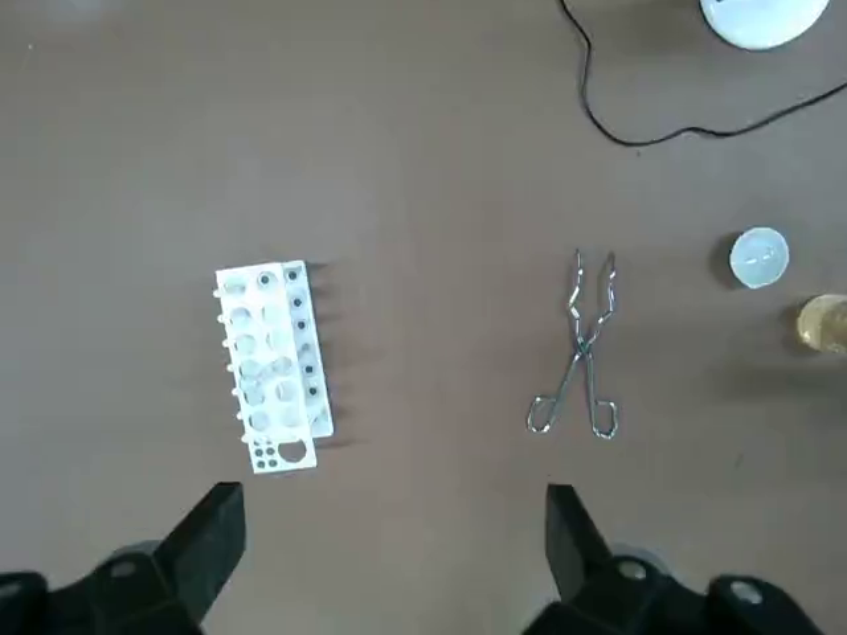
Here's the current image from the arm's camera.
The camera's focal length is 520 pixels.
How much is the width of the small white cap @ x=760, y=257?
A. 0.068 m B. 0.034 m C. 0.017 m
A
